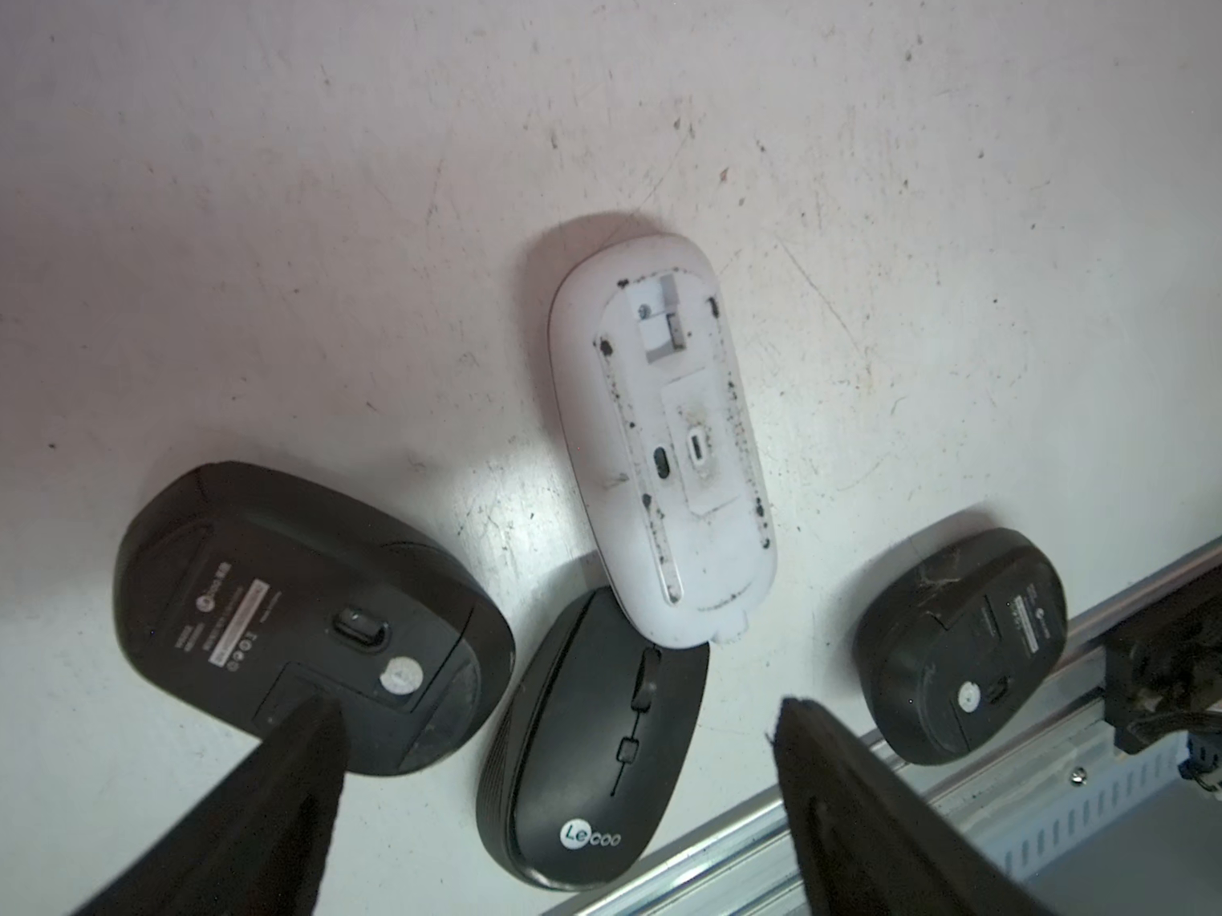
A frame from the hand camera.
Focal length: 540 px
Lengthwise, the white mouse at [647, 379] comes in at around 11.0 cm.
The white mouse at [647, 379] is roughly 5.3 cm across.
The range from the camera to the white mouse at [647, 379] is 14.2 cm.
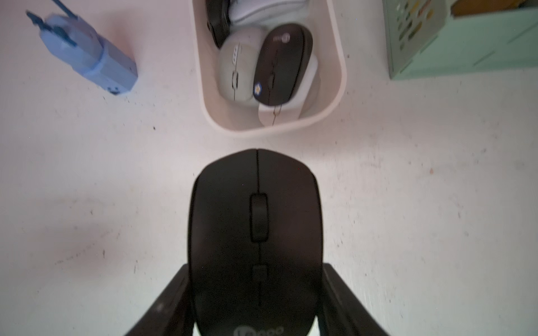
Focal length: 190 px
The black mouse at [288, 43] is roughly 6.0 cm across.
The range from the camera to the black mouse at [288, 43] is 21.7 cm.
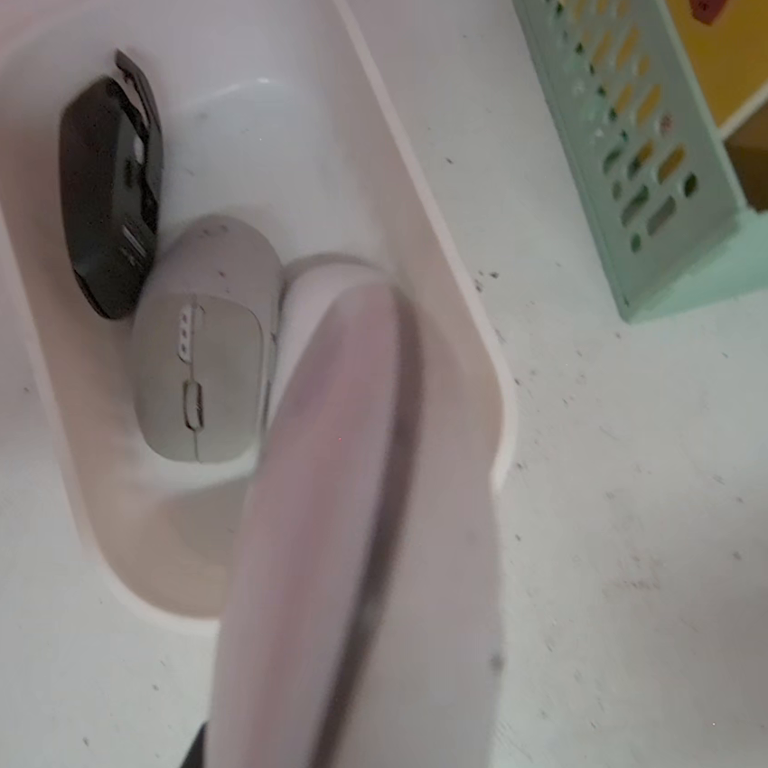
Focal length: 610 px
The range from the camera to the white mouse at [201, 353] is 25.2 cm.
